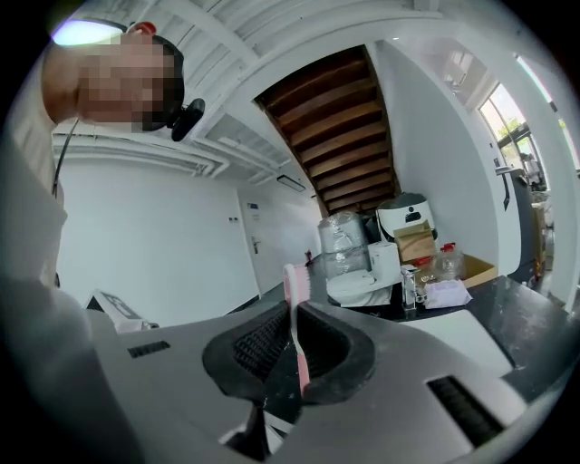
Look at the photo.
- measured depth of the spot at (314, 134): 147 cm
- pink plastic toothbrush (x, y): (292, 278)
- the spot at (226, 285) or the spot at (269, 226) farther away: the spot at (269, 226)
